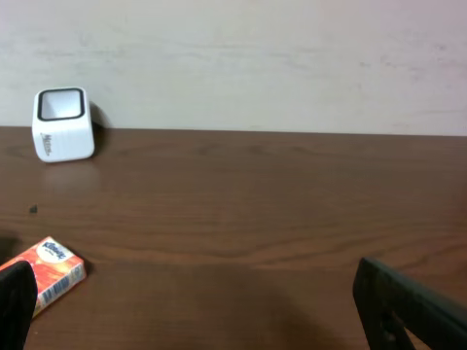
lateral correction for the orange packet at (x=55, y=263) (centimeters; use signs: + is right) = -12.1
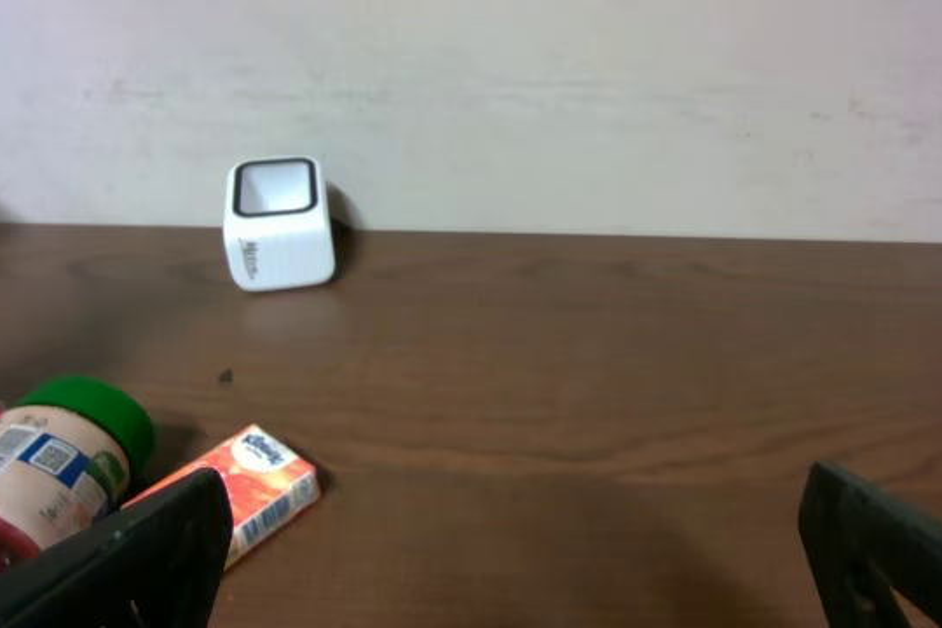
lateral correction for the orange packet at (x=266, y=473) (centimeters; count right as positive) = -12.1
